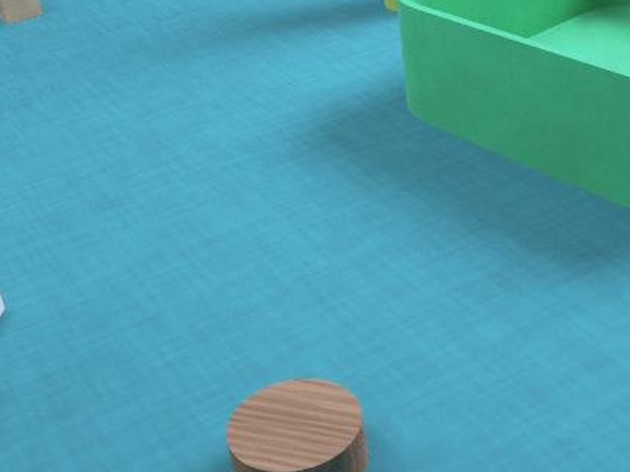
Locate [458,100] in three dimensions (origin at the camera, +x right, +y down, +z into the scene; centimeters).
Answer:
(8.6, -8.2, 63.6)

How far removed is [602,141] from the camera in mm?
550

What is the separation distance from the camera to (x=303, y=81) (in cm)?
75.4

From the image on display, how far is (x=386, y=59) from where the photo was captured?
769 mm

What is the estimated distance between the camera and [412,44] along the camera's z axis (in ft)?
2.14

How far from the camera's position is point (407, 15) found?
64.5 centimetres

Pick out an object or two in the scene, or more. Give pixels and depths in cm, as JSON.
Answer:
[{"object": "cylinder", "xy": [297, 444], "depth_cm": 40.7}]

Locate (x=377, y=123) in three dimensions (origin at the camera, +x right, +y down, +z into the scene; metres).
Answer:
(0.040, -0.072, 0.681)

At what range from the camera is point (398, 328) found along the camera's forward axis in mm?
496

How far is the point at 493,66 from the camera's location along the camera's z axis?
23.52 inches

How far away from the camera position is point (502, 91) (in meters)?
0.60
